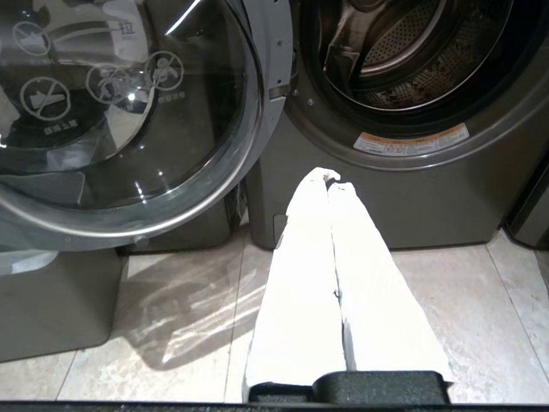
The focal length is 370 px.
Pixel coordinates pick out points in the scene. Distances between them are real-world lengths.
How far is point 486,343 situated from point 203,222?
2.382 ft

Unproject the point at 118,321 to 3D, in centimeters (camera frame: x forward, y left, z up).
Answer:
(90.2, 37.0, -27.4)

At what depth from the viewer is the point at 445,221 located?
934 millimetres

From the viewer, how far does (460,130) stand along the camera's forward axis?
782mm

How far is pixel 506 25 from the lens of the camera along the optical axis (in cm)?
73.1

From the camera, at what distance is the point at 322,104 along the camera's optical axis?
739mm

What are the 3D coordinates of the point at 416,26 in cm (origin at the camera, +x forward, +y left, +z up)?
(112.1, -43.0, 54.5)

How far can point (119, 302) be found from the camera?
0.936 metres

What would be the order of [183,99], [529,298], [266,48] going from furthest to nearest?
[529,298] → [183,99] → [266,48]

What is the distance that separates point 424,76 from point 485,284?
0.610 metres

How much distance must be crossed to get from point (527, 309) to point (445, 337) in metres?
0.238

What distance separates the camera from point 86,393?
79.1 cm

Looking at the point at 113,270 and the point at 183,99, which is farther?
the point at 113,270

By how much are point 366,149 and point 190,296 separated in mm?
549

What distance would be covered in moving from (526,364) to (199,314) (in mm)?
743

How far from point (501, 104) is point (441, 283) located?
0.453 metres

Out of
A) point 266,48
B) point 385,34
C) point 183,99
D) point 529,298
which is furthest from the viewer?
point 385,34

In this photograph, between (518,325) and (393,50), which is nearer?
(518,325)

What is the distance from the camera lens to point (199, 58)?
2.169ft

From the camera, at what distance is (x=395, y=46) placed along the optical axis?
3.791ft

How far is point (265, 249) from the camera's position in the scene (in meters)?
1.021

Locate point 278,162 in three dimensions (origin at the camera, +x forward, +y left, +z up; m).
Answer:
(0.802, -0.009, 0.093)

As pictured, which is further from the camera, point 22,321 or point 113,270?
point 113,270
